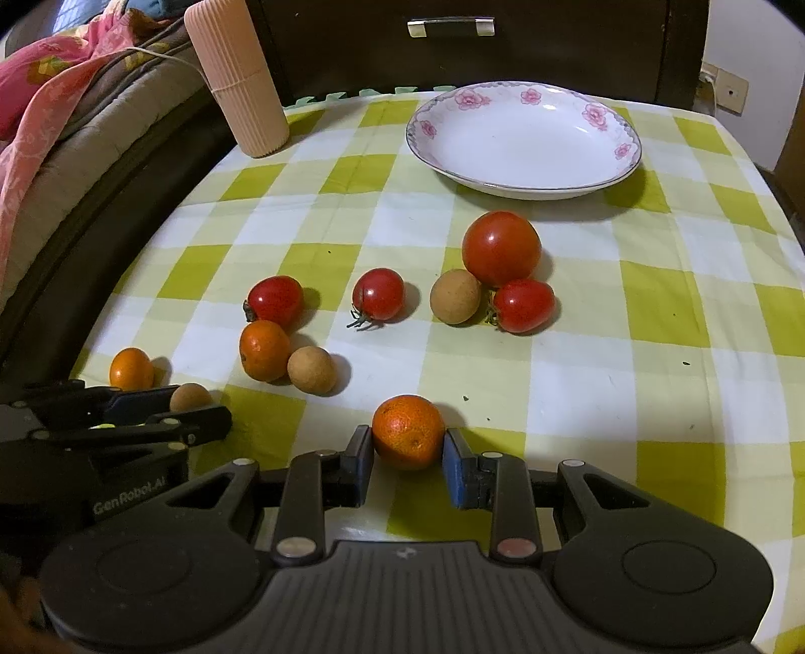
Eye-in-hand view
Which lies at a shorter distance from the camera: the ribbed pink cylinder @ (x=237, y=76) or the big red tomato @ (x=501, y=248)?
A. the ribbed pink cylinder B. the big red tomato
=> B. the big red tomato
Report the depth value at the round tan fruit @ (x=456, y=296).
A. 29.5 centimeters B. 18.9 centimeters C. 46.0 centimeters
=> B. 18.9 centimeters
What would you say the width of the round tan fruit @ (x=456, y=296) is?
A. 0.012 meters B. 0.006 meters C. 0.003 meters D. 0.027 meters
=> D. 0.027 meters
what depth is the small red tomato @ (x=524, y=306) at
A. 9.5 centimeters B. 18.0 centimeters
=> B. 18.0 centimeters
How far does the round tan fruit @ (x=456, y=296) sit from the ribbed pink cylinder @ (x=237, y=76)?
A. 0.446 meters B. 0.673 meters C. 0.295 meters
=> C. 0.295 meters
